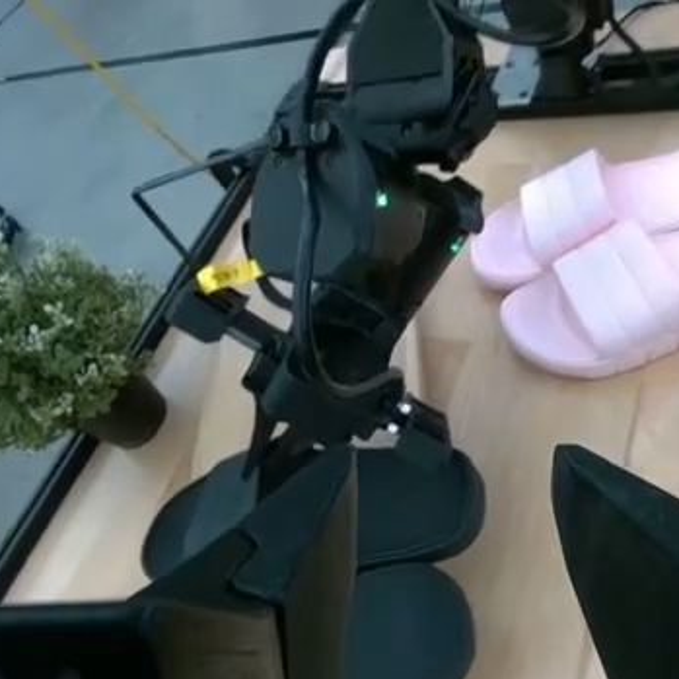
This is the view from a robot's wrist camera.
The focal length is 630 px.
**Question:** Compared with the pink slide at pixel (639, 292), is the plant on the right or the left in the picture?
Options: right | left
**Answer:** left

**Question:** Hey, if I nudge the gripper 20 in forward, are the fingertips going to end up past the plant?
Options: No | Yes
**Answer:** Yes

